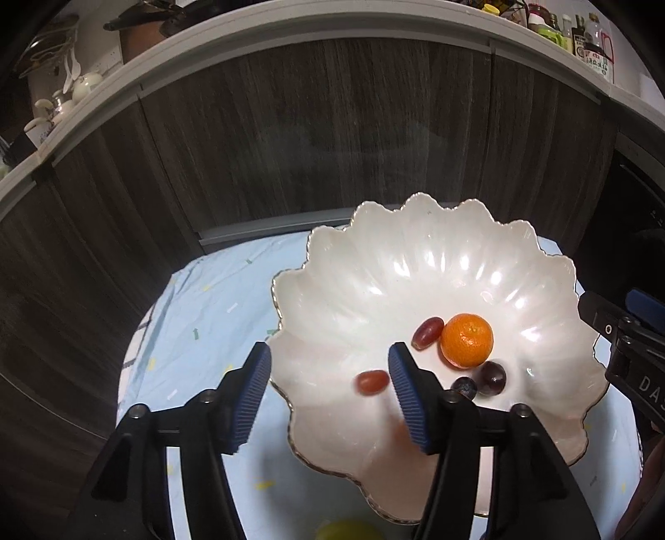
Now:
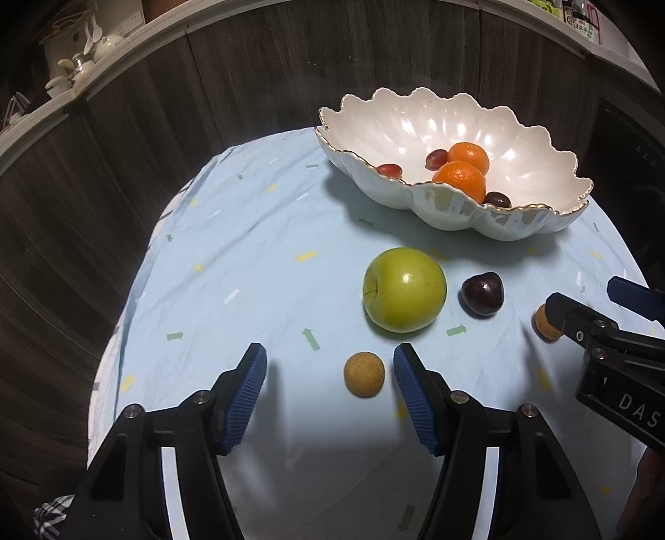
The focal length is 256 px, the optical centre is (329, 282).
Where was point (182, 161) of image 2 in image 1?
[151, 242]
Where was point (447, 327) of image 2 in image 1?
out of view
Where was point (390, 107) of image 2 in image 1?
[376, 231]
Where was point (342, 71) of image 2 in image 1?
[320, 144]
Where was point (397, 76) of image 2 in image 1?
[387, 148]
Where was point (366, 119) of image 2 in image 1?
[341, 263]
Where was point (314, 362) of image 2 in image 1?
out of view
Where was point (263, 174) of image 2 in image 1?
[218, 337]
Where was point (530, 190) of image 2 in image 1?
[536, 359]
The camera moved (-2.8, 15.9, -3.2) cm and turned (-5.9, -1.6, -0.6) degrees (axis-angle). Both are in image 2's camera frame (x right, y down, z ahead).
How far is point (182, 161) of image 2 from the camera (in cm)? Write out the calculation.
Match in image 1: (151, 242)
Lens distortion: too large to triangulate
Estimated depth ≈ 52.0 cm
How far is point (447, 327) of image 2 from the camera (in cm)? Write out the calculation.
Match in image 1: out of view, so can't triangulate
Estimated depth ≈ 14.6 cm
